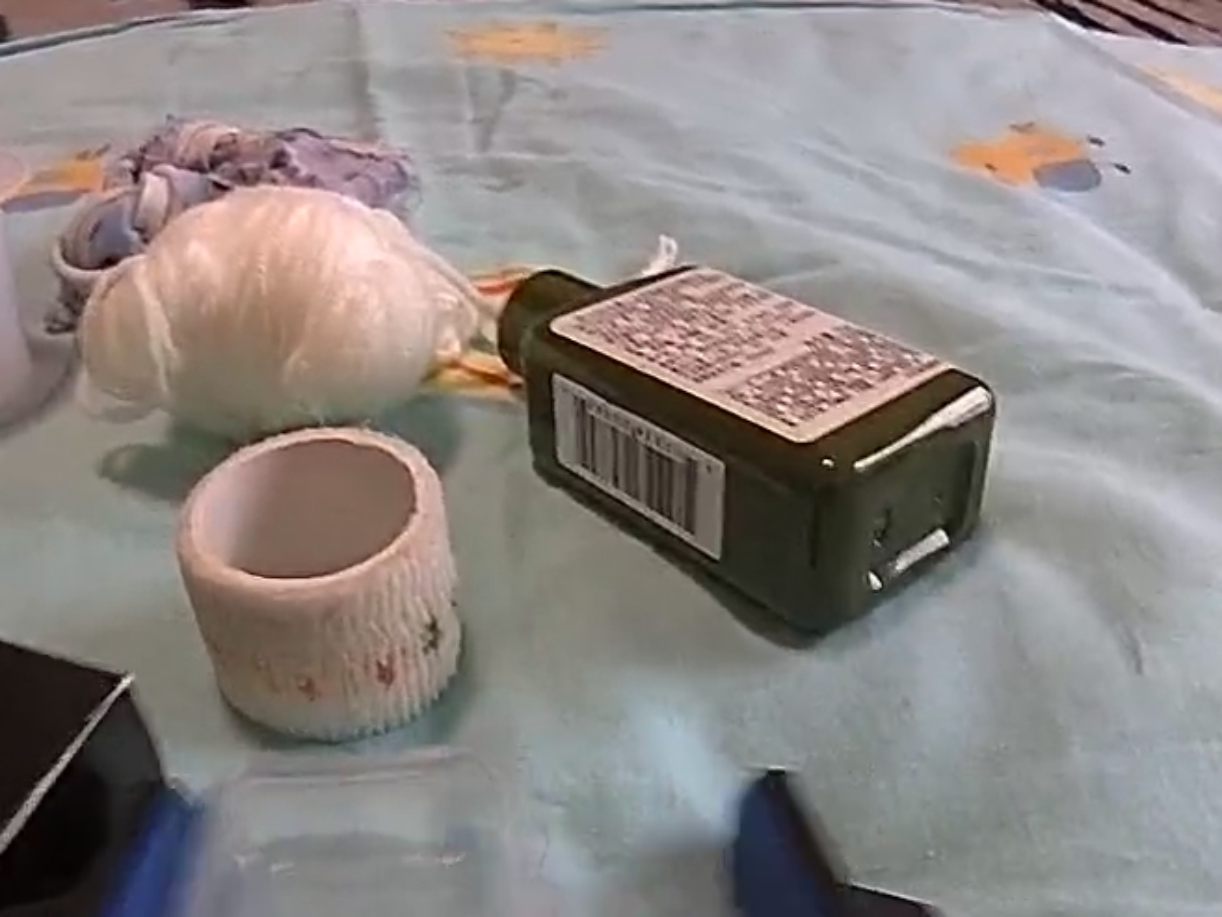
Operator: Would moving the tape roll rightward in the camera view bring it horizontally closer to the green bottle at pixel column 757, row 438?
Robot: yes
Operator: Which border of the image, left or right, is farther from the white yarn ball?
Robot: right
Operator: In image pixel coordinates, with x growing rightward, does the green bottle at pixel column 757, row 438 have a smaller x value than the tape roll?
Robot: no
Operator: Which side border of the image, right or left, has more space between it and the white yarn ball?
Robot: right
